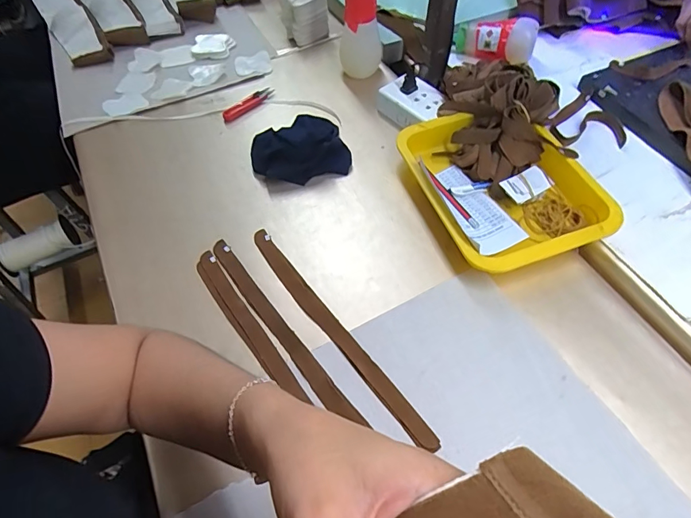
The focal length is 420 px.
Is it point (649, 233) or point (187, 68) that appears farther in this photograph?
point (187, 68)

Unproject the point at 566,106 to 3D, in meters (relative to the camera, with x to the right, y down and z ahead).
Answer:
(0.343, -0.237, 0.658)

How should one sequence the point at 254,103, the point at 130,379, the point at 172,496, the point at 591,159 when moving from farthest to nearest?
the point at 254,103, the point at 591,159, the point at 172,496, the point at 130,379

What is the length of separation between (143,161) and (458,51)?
556mm

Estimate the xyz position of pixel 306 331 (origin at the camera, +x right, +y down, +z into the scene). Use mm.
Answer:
(-44, 81, 468)

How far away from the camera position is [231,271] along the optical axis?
0.51 m

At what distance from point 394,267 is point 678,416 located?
315 millimetres

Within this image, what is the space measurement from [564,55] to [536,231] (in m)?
0.41

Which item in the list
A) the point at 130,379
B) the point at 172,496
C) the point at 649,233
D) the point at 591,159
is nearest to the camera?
the point at 130,379

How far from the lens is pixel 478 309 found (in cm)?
47.6

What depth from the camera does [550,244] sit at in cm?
47.5

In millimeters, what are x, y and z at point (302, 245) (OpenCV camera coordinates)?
(-56, -17, 531)

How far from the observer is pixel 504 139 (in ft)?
1.82

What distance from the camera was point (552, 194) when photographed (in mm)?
552

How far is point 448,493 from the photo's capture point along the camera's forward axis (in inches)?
5.98

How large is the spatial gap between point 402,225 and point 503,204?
13.7 cm

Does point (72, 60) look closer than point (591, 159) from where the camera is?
No

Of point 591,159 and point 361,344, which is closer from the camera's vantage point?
point 361,344

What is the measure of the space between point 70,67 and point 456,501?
90.8 centimetres

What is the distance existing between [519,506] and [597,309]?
0.40m

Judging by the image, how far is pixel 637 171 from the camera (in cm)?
58.1

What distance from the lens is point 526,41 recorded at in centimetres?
68.9

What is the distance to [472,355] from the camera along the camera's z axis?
0.44 metres
